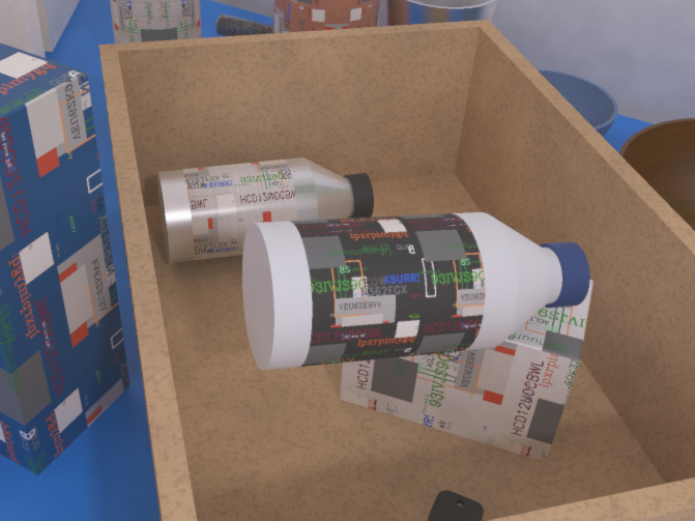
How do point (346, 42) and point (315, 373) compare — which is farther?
point (346, 42)

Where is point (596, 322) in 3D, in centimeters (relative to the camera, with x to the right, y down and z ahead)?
(13.9, 3.5, 48.0)

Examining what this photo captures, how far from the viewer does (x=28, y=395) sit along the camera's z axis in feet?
1.261

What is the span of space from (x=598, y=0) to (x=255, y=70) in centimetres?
33.2

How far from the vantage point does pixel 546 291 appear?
0.376m

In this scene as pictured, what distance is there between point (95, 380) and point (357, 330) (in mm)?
165

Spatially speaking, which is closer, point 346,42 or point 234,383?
point 234,383

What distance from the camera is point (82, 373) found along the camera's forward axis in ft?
1.370

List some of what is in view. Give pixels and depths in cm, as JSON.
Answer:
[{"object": "bottle", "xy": [247, 197], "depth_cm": 51.7}]

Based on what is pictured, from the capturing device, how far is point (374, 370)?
0.440 metres

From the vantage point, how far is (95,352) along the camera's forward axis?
0.422 metres

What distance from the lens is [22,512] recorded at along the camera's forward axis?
1.307ft

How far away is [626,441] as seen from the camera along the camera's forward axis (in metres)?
0.455

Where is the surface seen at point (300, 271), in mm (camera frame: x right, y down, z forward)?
(-18, 4, 329)

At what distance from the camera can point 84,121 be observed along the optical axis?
0.354 meters

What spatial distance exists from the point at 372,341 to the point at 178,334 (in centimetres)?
18.5

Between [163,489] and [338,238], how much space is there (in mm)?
121
